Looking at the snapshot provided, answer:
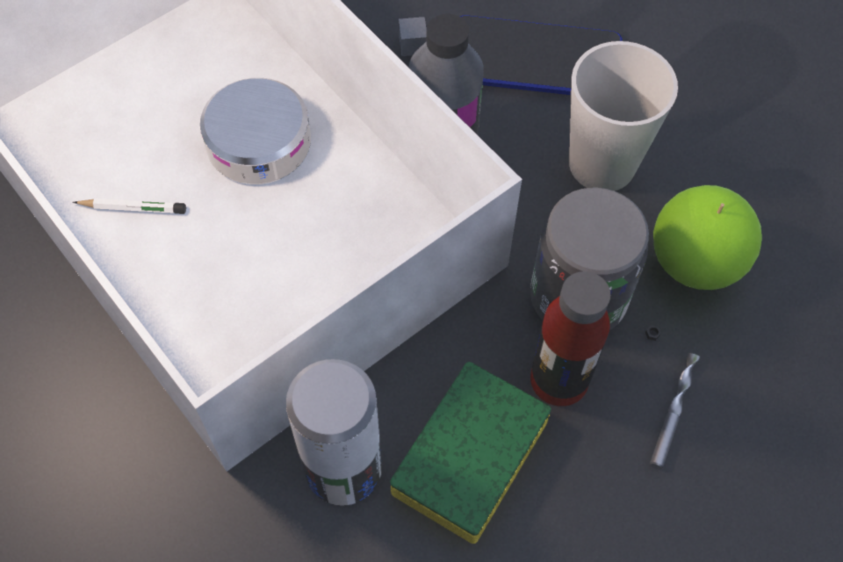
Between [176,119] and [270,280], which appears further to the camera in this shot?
[176,119]

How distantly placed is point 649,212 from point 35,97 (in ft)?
1.681

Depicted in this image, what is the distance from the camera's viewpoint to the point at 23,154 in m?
0.867

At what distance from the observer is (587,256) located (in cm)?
71.4

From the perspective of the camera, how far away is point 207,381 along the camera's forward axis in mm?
775

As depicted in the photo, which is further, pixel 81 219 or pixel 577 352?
pixel 81 219

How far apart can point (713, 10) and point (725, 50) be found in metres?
0.046

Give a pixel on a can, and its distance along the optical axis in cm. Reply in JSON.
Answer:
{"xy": [336, 430], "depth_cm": 62.0}

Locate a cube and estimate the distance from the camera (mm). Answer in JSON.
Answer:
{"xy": [412, 34], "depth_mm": 903}

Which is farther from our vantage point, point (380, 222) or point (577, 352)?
point (380, 222)

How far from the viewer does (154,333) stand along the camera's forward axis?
0.793 m

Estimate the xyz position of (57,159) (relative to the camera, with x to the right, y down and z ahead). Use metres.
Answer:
(-0.293, -0.098, 0.865)

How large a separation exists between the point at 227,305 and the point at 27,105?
25.8 cm

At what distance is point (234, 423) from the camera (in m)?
0.695

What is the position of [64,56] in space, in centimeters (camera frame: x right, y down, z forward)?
(-29.7, -18.7, 89.5)

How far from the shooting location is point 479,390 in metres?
0.747

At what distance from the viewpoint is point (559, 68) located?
35.62 inches

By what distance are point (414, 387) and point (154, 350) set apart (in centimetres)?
20.1

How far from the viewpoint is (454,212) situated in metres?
0.837
